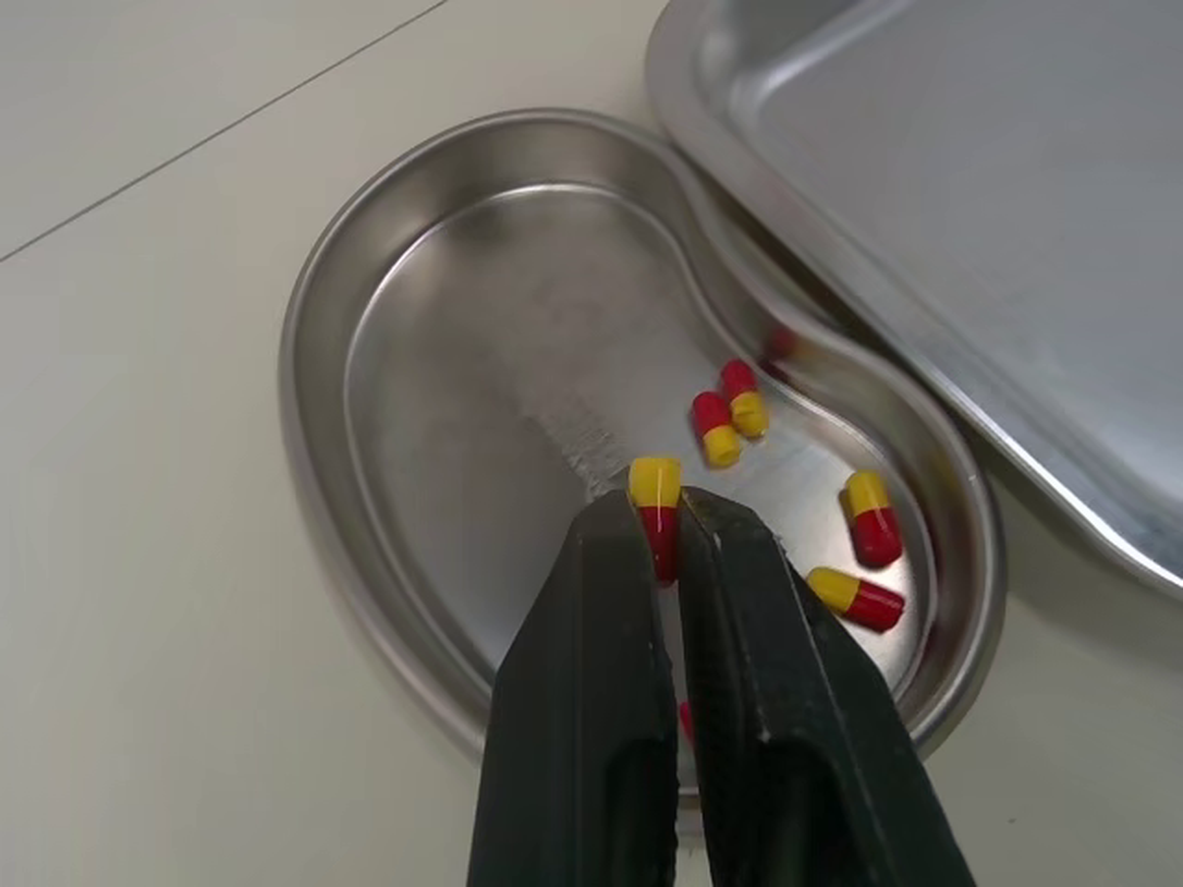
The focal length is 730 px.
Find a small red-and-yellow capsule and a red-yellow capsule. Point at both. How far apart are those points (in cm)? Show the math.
Small red-and-yellow capsule: at (708, 411), depth ≈ 16.4 cm
Red-yellow capsule: at (877, 536), depth ≈ 14.5 cm
Offset in the image plane ≈ 4.0 cm
Depth offset = 16.4 - 14.5 = 1.9 cm
Total distance = √(offset in the image plane² + depth offset²) = √(4.0² + 1.9²) = 4.4 cm
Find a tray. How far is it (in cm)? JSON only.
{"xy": [514, 313], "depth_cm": 19.0}
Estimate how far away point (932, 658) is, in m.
0.134
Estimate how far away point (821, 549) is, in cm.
15.0
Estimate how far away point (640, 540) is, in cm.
8.0
